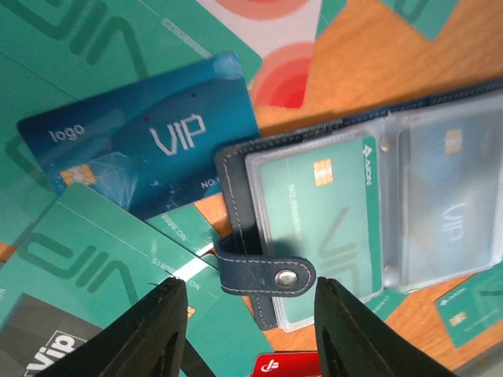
Should a stitched panorama frame go on the left or right edge to reveal more space on the side of the gripper opposite the blue VIP card @ (140, 141)? right
Would a person facing the camera see the red VIP card @ (288, 364) to the right of the blue VIP card @ (140, 141)? no
Should the photographer's focus distance for the blue VIP card @ (140, 141) be set farther or nearer compared with that for the red VIP card @ (288, 364)? nearer
